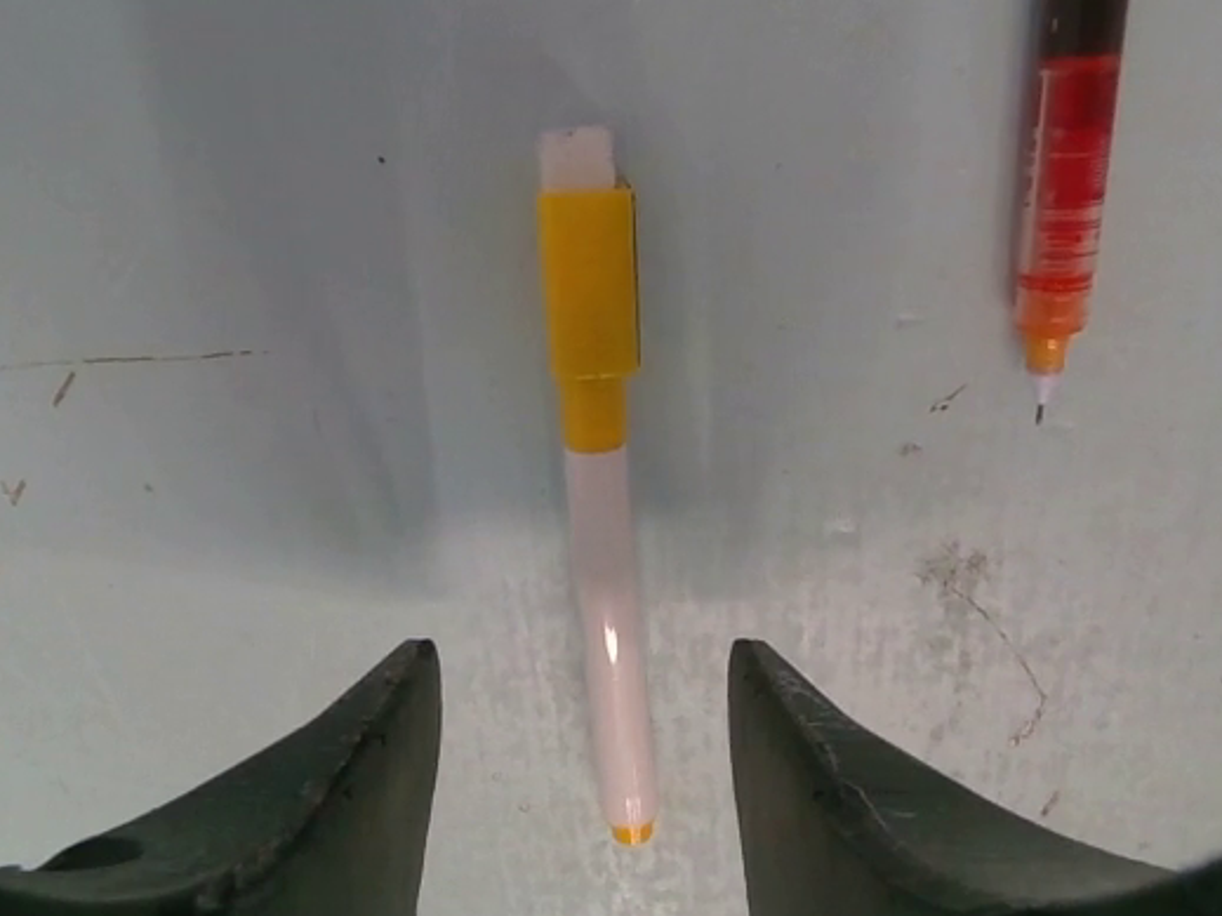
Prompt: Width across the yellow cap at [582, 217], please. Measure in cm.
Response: Maybe 1.1cm.

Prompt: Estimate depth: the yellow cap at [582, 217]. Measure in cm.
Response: Looks like 12.5cm.

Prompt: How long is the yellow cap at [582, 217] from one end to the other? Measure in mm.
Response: Maybe 35mm.

